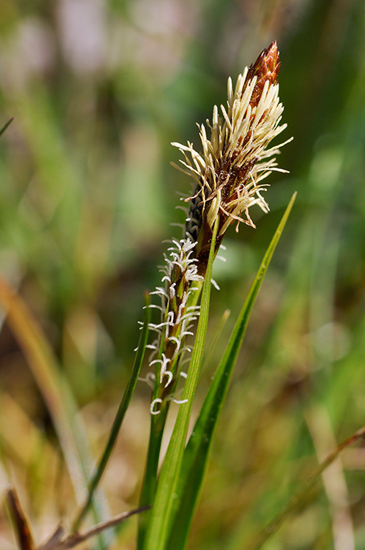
the sedge flowering spike at column 211, row 202 / the grass blade at column 118, row 415 distance (centimeters)	2.1
the reddish-brown bud tip z distance from camera (centimeters)	4.7
the sedge flowering spike at column 211, row 202 range from camera (centimeters)	4.9
straight-line distance the point at column 240, row 126 to the reddish-brown bud tip at column 264, row 70 (centimeters)	0.5
distance between the point at column 240, row 157 and the point at column 198, row 462 (centimeters)	2.9
the grass blade at column 118, row 415 depth (centimeters)	5.6
the point at column 240, row 157 z distance from camera (centimeters)	4.8
